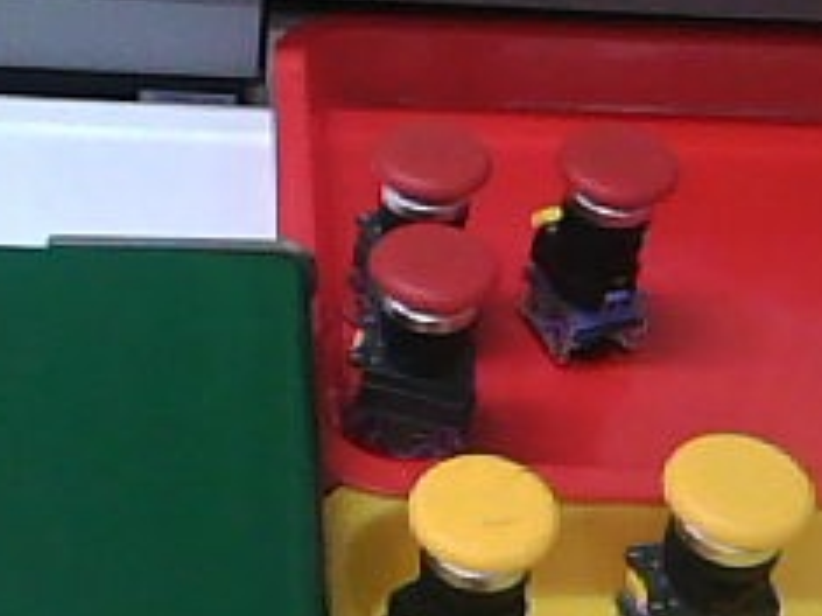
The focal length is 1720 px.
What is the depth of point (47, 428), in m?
0.449
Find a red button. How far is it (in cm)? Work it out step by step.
Location: (617, 169)
Endpoints: (564, 169), (676, 169)
Apparent size = 676 − 564 = 112 px
Real size ≈ 3.5 cm
Depth = focal length × real size ÷ apparent size = 1720 × 3.5 ÷ 112 = 53.8 cm
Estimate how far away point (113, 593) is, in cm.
41.0
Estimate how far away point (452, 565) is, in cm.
42.0
